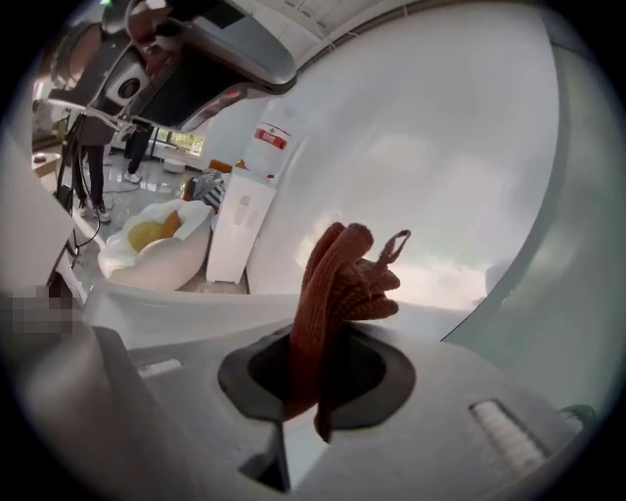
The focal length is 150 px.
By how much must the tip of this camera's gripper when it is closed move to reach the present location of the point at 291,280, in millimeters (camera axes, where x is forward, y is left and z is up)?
(539, 97, -98)

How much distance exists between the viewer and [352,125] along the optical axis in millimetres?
526

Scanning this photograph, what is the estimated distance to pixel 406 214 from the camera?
0.327 m

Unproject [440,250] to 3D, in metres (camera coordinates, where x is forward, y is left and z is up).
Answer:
(0.258, -0.265, -0.009)

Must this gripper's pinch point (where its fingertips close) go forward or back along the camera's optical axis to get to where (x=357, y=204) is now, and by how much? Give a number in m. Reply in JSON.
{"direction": "forward", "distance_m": 0.340}

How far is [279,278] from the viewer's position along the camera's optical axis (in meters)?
0.735

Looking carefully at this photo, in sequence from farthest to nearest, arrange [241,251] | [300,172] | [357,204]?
[241,251]
[300,172]
[357,204]

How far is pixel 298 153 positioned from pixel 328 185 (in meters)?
0.475

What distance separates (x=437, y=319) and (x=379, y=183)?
0.380 metres

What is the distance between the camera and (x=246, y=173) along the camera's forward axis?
79.9 centimetres

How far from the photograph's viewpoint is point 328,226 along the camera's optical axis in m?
0.531

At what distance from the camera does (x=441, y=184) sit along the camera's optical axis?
0.267 m

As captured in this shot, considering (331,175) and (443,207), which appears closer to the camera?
(443,207)

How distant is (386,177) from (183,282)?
49.40 inches

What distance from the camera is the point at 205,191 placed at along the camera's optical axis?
1.169 meters

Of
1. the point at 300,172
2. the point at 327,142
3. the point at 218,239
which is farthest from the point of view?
the point at 218,239

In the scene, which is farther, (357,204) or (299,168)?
(299,168)

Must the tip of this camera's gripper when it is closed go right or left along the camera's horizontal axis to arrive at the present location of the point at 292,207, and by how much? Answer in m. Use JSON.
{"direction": "left", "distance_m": 0.110}

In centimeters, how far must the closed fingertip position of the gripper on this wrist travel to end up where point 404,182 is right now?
40.4

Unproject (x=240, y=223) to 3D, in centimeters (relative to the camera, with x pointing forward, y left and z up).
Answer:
(91.1, 49.8, 15.2)

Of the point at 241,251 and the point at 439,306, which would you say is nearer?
the point at 439,306

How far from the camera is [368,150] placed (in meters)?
0.445

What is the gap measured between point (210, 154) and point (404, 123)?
13.214 feet

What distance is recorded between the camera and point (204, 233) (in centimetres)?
81.6

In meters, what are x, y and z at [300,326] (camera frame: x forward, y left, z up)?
(0.084, 0.009, -0.049)

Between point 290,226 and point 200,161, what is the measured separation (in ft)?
12.525

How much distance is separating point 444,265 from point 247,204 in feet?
3.188
